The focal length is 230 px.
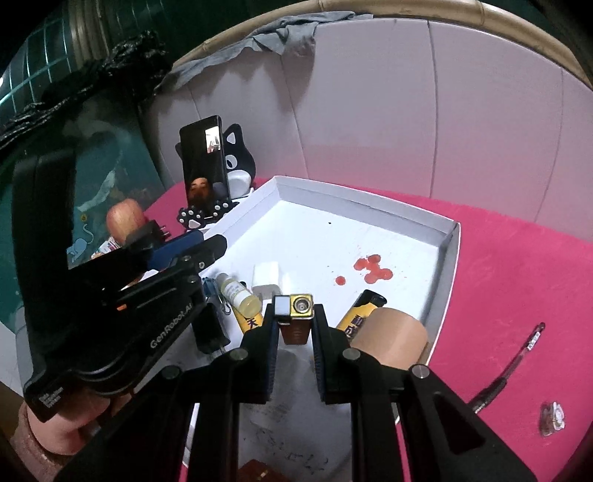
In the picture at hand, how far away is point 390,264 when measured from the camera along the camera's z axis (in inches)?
8.70

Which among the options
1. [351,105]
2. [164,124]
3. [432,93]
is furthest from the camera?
[164,124]

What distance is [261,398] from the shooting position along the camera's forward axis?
6.5cm

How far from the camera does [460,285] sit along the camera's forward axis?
18.4 centimetres

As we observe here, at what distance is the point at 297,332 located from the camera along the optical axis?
125 mm

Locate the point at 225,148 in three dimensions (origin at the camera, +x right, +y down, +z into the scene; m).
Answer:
(-0.105, -0.156, 0.315)

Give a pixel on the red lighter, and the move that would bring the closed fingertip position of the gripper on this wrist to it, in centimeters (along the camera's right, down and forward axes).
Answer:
(294, 314), offset (-0.1, -0.4, -1.8)

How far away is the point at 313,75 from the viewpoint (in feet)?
0.765

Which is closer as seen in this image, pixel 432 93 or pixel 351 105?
pixel 432 93

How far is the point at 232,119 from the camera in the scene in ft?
1.097

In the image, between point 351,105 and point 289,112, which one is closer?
point 351,105

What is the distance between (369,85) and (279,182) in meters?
0.184

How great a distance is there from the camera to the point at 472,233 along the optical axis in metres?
0.221

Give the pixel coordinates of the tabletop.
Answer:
(519,267)

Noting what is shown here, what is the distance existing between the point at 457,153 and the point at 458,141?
1.7 centimetres

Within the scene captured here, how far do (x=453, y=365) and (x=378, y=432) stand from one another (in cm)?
15.3

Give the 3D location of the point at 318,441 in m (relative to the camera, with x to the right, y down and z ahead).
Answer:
(0.019, 0.143, 0.124)

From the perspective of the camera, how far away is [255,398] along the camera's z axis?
0.065 m

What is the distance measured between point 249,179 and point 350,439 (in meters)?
0.362
